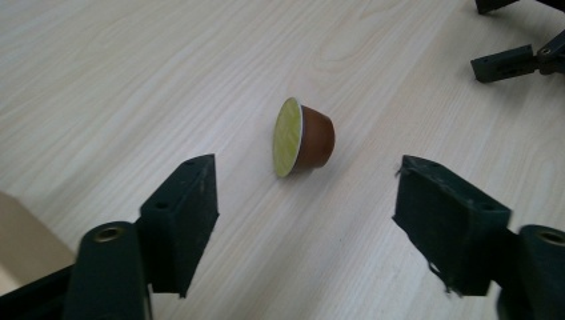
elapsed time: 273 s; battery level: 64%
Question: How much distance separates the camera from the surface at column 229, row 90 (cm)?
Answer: Approximately 24.0 cm.

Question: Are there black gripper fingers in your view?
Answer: Yes, black gripper fingers are visible on the left and right.

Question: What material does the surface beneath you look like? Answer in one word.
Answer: Wood

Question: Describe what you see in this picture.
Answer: A small brown capsule with a yellow-green lid lies on its side on a pale wood-grain surface between two black gripper fingers, with more black parts at the upper right and a beige object at the lower left.

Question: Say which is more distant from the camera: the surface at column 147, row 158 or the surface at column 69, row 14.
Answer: It's the surface at column 69, row 14.

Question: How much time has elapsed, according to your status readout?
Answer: The elapsed time is 273 seconds.

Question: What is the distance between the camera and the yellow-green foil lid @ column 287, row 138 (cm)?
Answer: I'd estimate 18.9 cm.

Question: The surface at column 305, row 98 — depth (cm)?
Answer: That's 23.9 cm.

